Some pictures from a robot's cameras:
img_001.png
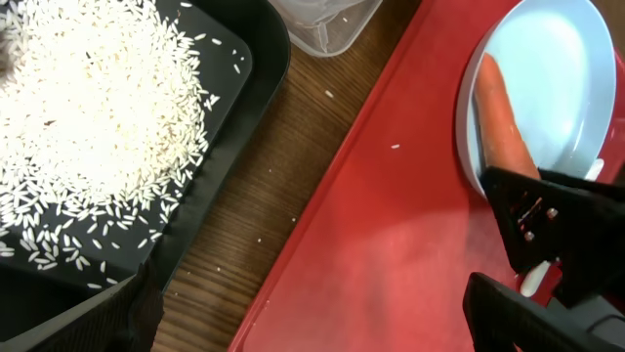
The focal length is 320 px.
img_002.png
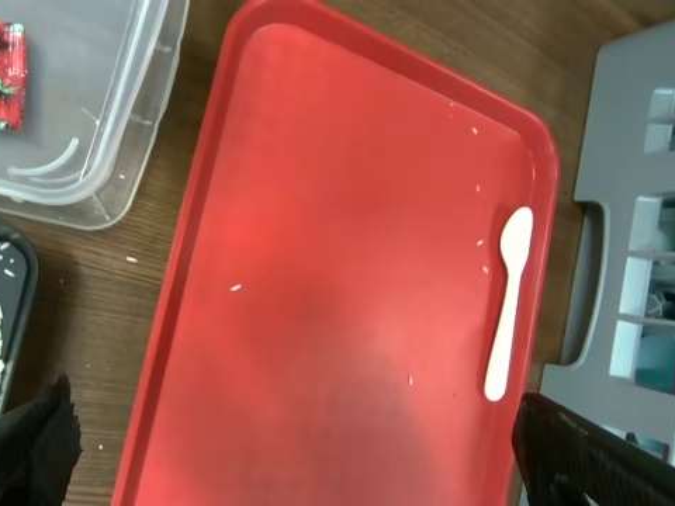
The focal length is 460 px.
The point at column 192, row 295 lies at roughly 0.27 m from the camera.
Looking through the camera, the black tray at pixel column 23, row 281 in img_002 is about 0.23 m away.
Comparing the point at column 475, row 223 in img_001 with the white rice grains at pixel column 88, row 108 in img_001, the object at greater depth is the point at column 475, row 223 in img_001.
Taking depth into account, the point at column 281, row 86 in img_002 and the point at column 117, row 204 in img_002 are 0.13 m apart.
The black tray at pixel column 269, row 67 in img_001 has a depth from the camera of 0.17 m.
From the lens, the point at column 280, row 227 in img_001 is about 0.22 m away.
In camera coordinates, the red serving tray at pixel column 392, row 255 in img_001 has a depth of 0.26 m.
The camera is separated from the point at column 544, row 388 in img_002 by 0.42 m.
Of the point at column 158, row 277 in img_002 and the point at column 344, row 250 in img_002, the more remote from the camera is the point at column 344, row 250 in img_002.
